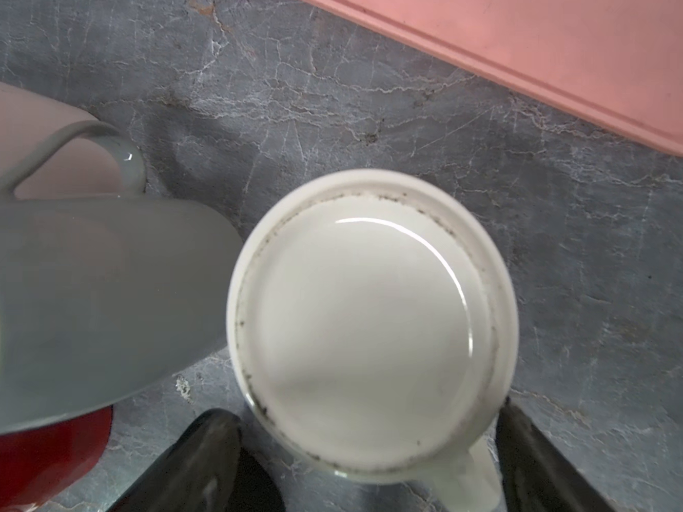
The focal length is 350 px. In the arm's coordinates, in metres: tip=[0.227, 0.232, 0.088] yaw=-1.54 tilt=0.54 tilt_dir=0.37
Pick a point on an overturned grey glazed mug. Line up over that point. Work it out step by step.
Overturned grey glazed mug: at (45, 310)
Going straight down, the gripper lands at: (360, 431)
Offset right in the image ≈ -0.083 m
Offset up in the image ≈ 0.031 m
Image right, in the arm's axes = (cos(yaw), sin(yaw)) = (cos(-1.54), sin(-1.54)) = (0.031, -1.000)
Image up, in the arm's axes = (-sin(yaw), cos(yaw)) = (1.000, 0.031)
Move = offset right × image right + offset up × image up = -0.083 × (0.031, -1.000) + 0.031 × (1.000, 0.031) = (0.028, 0.084) m
Goal = tip + move = (0.227, 0.232) + (0.028, 0.084) = (0.255, 0.316) m
Length of the move = √(0.028² + 0.084²) = 0.089 m
Already lined up (within 0.02 m)? 0.089 ≥ 0.02, so no
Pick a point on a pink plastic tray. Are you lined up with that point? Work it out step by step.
Pink plastic tray: at (604, 17)
Going straight down, the gripper lands at: (360, 431)
Offset right in the image ≈ 0.095 m
Offset up in the image ≈ 0.141 m
Image right, in the arm's axes = (cos(yaw), sin(yaw)) = (cos(-1.54), sin(-1.54)) = (0.031, -1.000)
Image up, in the arm's axes = (-sin(yaw), cos(yaw)) = (1.000, 0.031)
Move = offset right × image right + offset up × image up = 0.095 × (0.031, -1.000) + 0.141 × (1.000, 0.031) = (0.144, -0.091) m
Goal = tip + move = (0.227, 0.232) + (0.144, -0.091) = (0.371, 0.141) m
Length of the move = √(0.144² + (-0.091)²) = 0.170 m
Lined up (within 0.02 m)? 0.170 ≥ 0.02, so no
